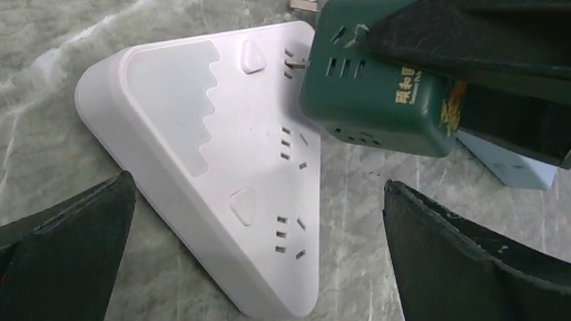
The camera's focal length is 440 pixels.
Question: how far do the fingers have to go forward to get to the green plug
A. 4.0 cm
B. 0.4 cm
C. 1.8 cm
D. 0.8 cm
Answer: A

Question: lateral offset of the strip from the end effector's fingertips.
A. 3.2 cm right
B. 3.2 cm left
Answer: B

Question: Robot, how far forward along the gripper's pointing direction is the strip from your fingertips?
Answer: 1.9 cm

